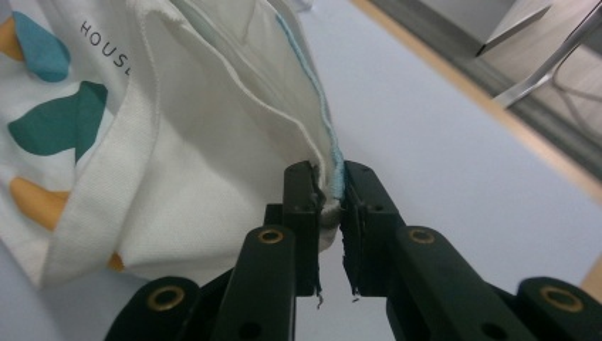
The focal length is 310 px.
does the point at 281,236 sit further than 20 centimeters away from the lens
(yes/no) no
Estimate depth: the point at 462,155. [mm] 341 millimeters, roughly.
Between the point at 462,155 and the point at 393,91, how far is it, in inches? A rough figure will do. I get 4 inches.
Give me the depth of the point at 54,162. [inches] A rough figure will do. It's about 9 inches away.
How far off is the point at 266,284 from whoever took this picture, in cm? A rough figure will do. I'd say 6 centimeters.
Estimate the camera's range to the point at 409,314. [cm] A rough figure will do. Close to 6 centimeters.
